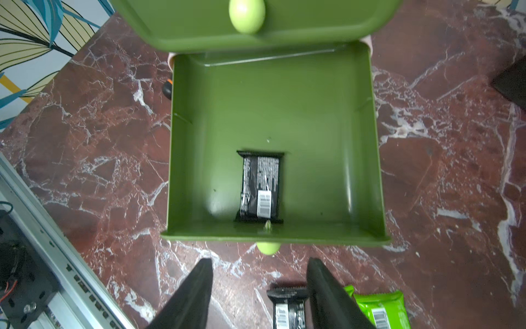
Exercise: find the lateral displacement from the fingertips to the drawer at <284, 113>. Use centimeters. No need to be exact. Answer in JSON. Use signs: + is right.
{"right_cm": 3}
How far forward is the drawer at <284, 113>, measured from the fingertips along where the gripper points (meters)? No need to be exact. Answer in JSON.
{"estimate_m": 0.16}
